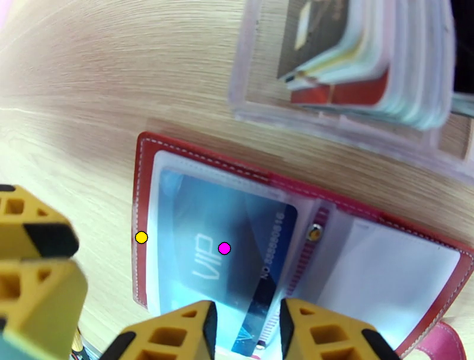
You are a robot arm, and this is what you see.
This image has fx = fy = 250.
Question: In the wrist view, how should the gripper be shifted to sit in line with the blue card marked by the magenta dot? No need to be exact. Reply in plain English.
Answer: Relative to where the gripper currently aims, the blue card marked by the magenta dot lies 0.01 m left and 0.02 m up.

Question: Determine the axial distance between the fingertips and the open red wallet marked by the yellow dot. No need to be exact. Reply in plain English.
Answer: For the fingertips to be even with the open red wallet marked by the yellow dot, the arm must advance 0.03 m.

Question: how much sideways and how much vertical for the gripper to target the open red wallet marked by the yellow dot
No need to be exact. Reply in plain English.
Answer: Aiming the tool tip at the open red wallet marked by the yellow dot without moving forward requires 0.05 m left and 0.01 m up.

